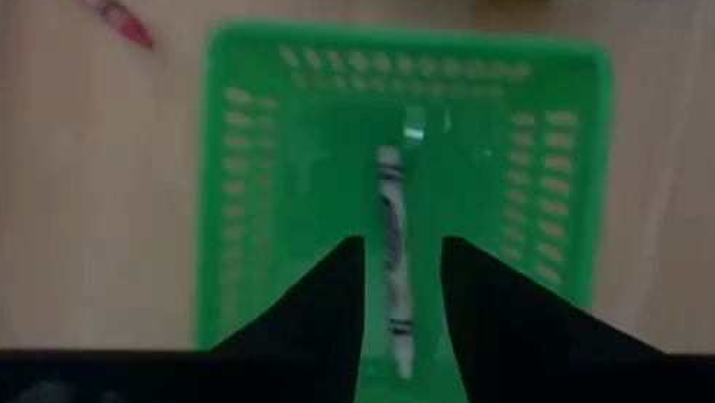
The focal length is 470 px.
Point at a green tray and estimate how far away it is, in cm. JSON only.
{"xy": [272, 203], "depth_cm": 18.3}
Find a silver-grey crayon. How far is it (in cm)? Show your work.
Location: (391, 226)
Edge pixels: (388, 146), (405, 377)
Size in the image = sqrt((405 - 388)^2 + (377 - 146)^2) = 232 px
Actual size: about 9.4 cm
Depth = focal length * actual size / size in the image = 470 * 9.4 / 232 = 19.0 cm
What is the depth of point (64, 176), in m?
0.19
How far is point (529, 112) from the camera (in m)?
0.17
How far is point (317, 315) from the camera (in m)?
0.07
